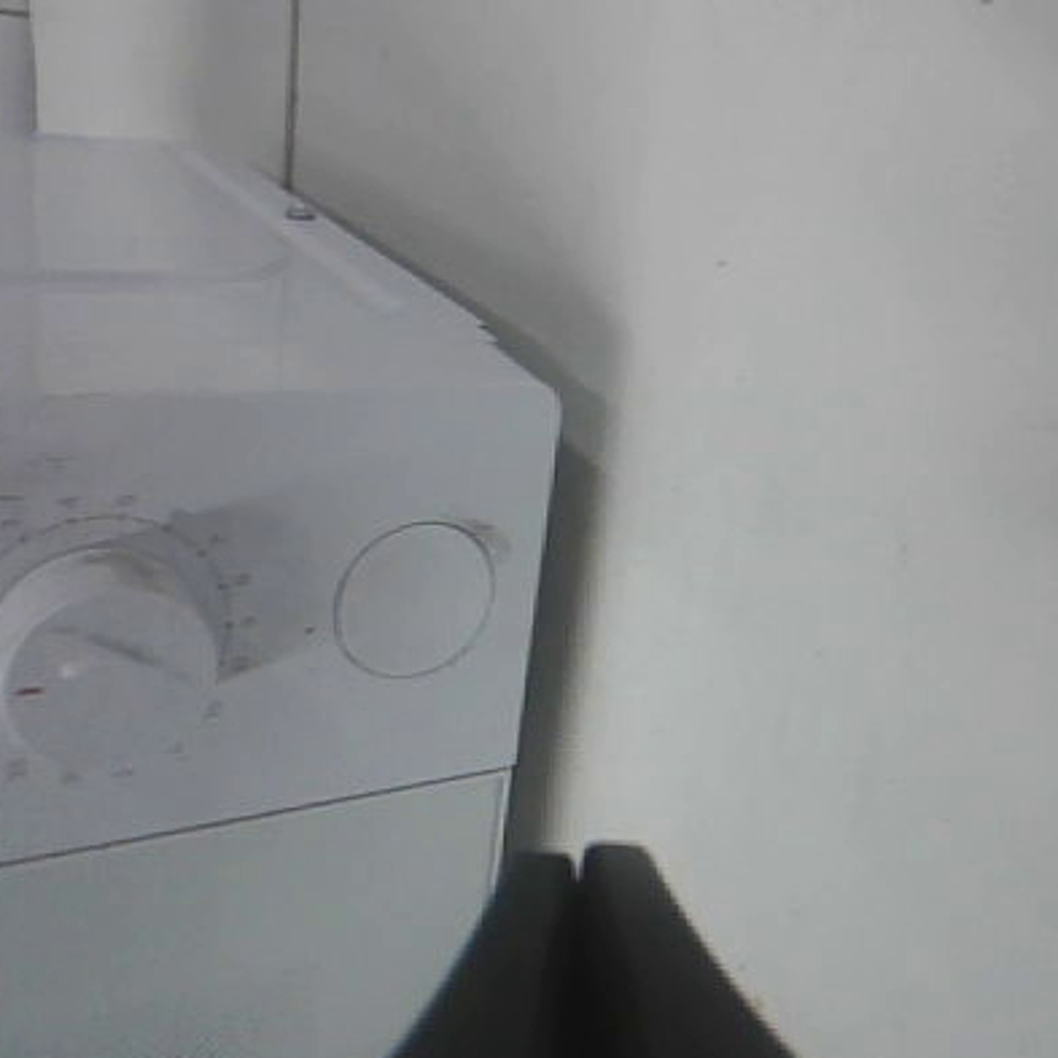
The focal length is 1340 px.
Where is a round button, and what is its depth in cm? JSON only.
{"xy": [415, 593], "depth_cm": 27.3}
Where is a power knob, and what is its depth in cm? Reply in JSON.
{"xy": [106, 652], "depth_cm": 23.2}
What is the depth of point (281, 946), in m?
0.300
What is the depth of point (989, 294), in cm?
19.0
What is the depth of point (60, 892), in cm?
26.8
